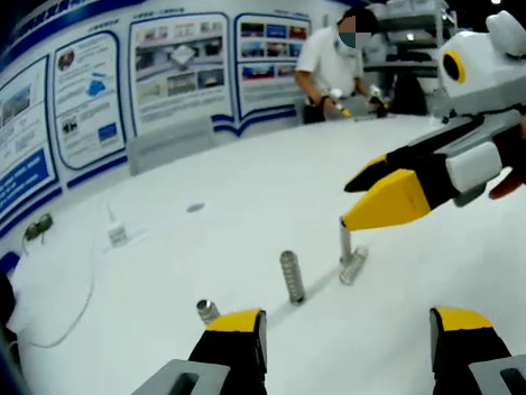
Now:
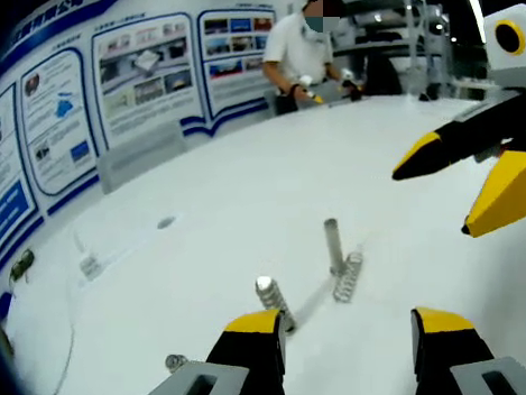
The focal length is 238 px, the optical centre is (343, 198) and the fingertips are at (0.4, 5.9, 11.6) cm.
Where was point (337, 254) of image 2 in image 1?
[346, 246]
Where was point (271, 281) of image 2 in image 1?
[293, 255]
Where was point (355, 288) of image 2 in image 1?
[358, 275]
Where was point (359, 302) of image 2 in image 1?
[360, 286]
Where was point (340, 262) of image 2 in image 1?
[348, 253]
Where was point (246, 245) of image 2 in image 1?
[269, 232]
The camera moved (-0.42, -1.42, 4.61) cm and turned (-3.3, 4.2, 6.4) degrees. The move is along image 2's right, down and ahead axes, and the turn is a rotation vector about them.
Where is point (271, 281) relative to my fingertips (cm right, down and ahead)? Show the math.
Same point in image 1: (293, 255)
Lens distortion: too large to triangulate
Depth by eye ≈ 14.7 cm
Right of the camera ≈ -4.8 cm
Down from the camera ≈ 5.5 cm
Offset = (right, down, depth) - fingertips = (-4.8, 5.5, 14.7) - (0.4, 5.9, 11.6) = (-5.2, -0.4, 3.1) cm
Between the fingers? no
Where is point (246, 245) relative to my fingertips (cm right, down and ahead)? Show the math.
Same point in image 1: (269, 232)
Lens distortion: small
With the camera's turn undone = (269, 232) rotated by (3.3, -4.2, -6.4) degrees = (254, 228)
Parallax in y = 228 - 245 = -17 px
Pixels from centre = 228 - 198 = 30 px
Depth = (focal length × move down - pixels from centre × move ahead) / parallax = (238 × (-1.42) - 30 × 4.61) / (-17) = (-337.96 - 138.3) / (-17) = -476.26 / (-17) = 28.0 cm
Right of the camera ≈ -12.4 cm
Down from the camera ≈ 5.9 cm
Offset = (right, down, depth) - fingertips = (-12.4, 5.9, 28.0) - (0.4, 5.9, 11.6) = (-12.8, 0.0, 16.4) cm
Between the fingers? no
